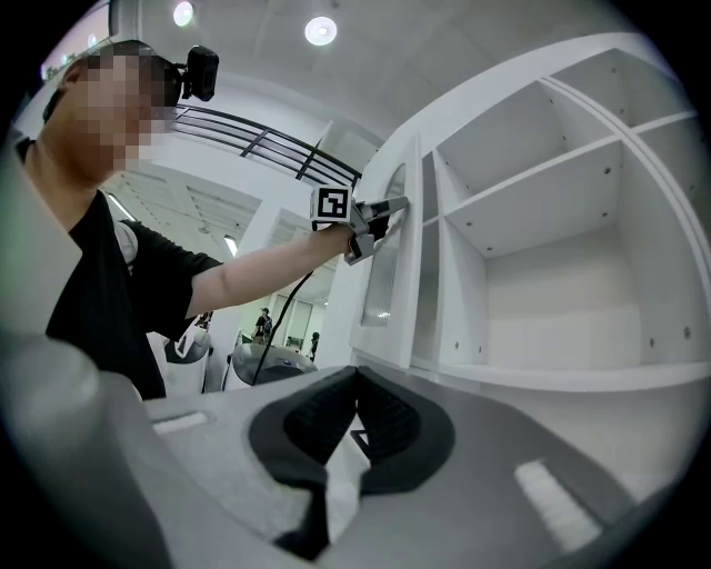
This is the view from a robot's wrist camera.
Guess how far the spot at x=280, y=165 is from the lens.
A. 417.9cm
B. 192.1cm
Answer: B
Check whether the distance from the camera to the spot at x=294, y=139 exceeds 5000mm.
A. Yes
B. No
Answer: B
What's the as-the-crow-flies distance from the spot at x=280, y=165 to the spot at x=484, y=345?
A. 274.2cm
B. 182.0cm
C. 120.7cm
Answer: A
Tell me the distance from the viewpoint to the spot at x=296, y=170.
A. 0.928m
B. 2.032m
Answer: B
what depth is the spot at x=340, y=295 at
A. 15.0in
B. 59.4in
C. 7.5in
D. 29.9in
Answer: B
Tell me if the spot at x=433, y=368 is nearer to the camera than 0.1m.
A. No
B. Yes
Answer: A
